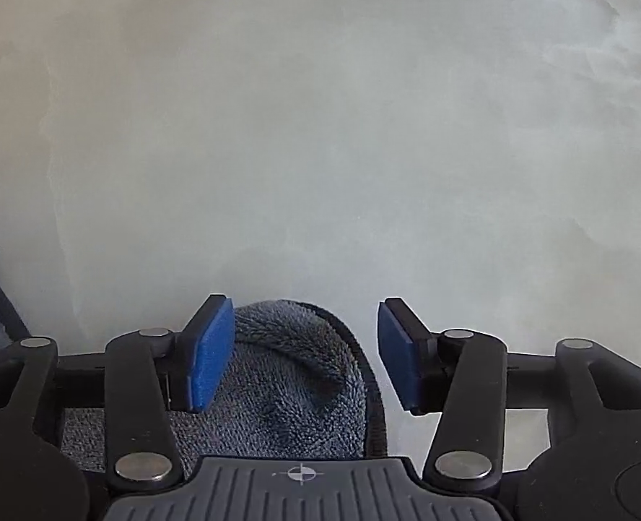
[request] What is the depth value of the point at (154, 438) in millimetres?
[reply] Roughly 66 mm
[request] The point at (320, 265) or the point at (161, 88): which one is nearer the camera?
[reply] The point at (320, 265)
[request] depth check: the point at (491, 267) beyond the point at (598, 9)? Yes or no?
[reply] No
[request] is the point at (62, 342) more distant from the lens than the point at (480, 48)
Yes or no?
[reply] No
